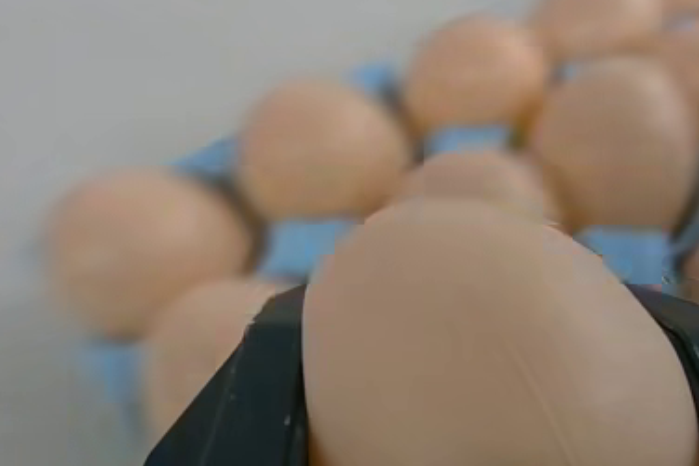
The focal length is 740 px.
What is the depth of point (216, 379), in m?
0.069
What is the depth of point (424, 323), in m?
0.068
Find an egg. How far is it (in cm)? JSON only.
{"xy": [508, 463], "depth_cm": 6.2}
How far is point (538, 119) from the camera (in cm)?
18.7
